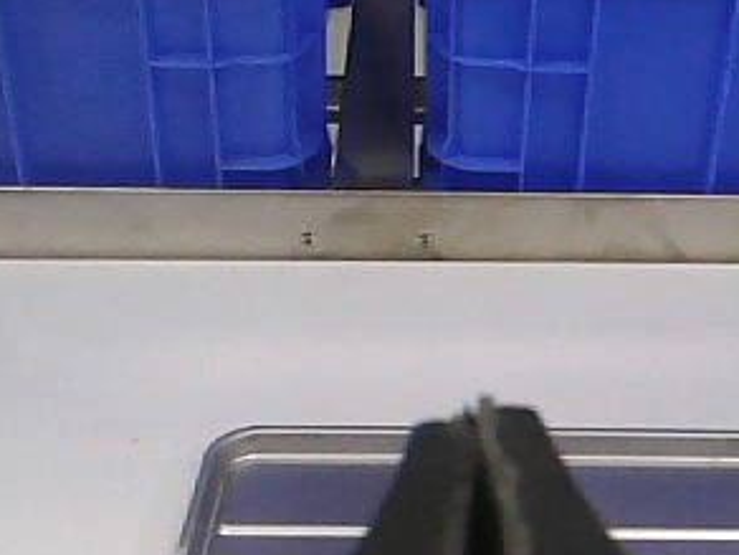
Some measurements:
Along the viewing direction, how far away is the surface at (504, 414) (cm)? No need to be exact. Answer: About 11cm
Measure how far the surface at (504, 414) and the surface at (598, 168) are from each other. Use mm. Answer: About 494mm
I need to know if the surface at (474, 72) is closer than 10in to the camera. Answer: No
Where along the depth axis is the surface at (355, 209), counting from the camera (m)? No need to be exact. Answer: About 0.60m
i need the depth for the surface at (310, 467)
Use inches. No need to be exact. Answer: About 18in
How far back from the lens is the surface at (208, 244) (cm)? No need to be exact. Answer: About 61cm
